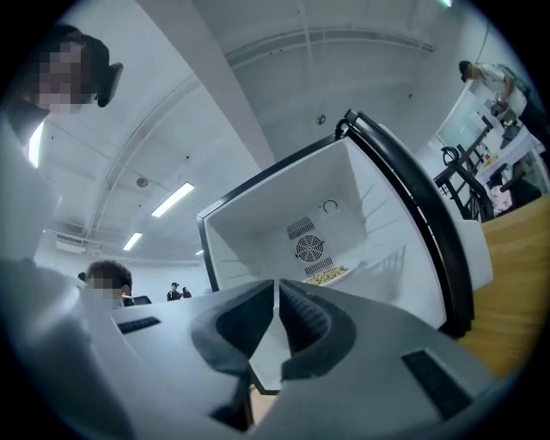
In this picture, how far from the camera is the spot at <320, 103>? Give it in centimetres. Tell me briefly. The distance from the camera to the spot at <320, 103> is 204.7 cm.
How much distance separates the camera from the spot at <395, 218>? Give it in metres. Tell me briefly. Measured from the camera, the spot at <395, 218> is 0.185 m away.
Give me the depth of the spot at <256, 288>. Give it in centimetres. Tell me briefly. The depth of the spot at <256, 288> is 9.2 cm.
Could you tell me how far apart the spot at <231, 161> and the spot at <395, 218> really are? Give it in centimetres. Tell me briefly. The straight-line distance between the spot at <231, 161> and the spot at <395, 218> is 320.1 cm.
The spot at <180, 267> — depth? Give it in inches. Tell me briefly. Looking through the camera, the spot at <180, 267> is about 188.7 in away.
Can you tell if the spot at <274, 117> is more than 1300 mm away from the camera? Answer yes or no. Yes
